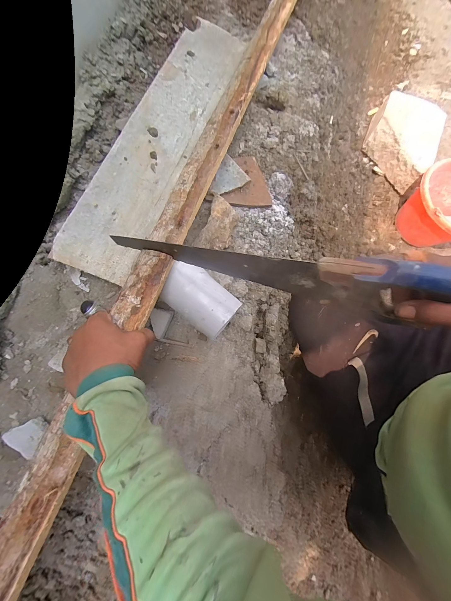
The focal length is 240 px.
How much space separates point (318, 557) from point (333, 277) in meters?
0.539

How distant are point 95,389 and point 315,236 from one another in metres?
0.615

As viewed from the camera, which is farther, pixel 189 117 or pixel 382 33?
pixel 382 33

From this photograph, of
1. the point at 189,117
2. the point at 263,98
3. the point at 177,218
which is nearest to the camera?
the point at 177,218

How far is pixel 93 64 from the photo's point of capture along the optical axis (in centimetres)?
52.6

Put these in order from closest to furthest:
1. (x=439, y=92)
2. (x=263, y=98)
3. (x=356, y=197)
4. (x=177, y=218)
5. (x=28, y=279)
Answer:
1. (x=177, y=218)
2. (x=28, y=279)
3. (x=263, y=98)
4. (x=356, y=197)
5. (x=439, y=92)

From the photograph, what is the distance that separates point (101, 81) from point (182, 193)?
0.383 m

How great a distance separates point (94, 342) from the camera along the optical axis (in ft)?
1.001

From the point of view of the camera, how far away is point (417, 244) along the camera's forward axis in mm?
784

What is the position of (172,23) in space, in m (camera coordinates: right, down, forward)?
(-0.137, -0.725, 0.628)

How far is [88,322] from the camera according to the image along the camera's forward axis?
32.5 centimetres

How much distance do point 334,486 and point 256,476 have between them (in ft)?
1.016

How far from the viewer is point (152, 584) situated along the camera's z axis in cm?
17.0

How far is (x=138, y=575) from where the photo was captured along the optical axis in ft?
0.578

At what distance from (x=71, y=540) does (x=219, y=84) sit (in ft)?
3.180

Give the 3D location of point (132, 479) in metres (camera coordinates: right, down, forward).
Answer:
(-0.083, 0.160, 0.214)

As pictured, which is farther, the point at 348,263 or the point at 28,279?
the point at 28,279

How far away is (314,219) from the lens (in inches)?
24.98

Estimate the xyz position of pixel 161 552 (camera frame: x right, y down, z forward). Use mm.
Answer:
(-48, 189, 180)

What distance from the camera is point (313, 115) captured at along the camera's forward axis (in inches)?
23.63

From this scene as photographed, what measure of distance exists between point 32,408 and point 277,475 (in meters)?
0.474

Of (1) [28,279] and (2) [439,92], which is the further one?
(2) [439,92]

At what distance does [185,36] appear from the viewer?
0.573 metres
